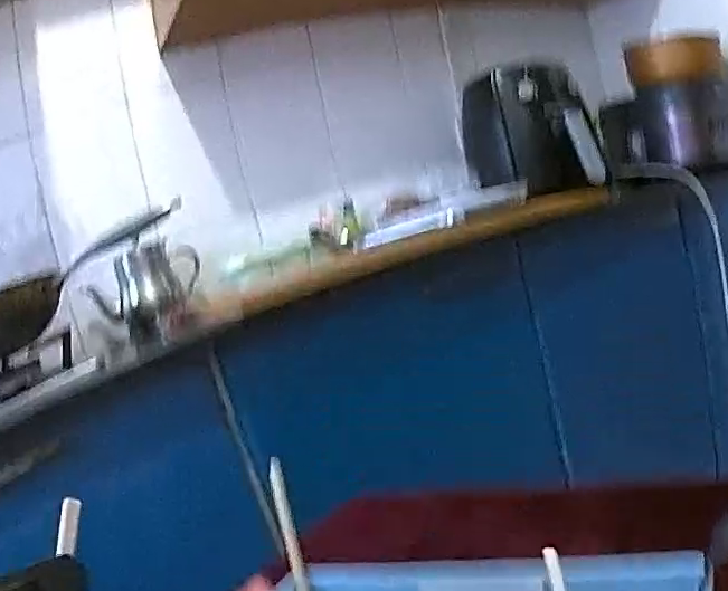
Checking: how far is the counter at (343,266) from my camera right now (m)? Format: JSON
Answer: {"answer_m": 0.841}
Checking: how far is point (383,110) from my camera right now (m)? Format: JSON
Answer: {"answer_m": 1.463}
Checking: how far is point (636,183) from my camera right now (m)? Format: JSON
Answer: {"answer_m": 1.164}
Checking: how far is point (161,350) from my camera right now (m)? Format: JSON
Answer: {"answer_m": 0.765}
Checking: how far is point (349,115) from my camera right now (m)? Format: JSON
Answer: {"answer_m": 1.436}
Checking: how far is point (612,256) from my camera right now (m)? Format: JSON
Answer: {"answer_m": 1.073}
